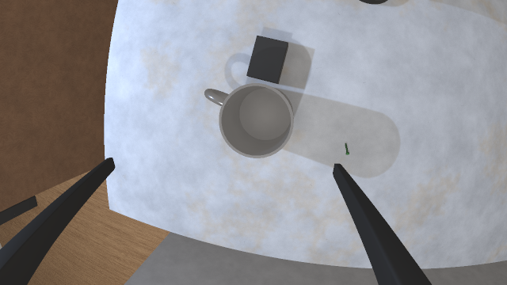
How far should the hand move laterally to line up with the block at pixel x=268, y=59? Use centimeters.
About 3.1cm to the right, I think.

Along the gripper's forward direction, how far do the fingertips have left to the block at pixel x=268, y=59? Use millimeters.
Roughly 221mm ahead of the tips.

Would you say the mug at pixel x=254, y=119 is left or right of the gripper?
Right for the mug at pixel x=254, y=119.

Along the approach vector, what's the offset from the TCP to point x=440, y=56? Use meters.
0.215m more.

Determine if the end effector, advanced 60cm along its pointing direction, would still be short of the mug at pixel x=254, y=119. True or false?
False.

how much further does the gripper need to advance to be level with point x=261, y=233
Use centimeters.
Looks like 18.6cm.

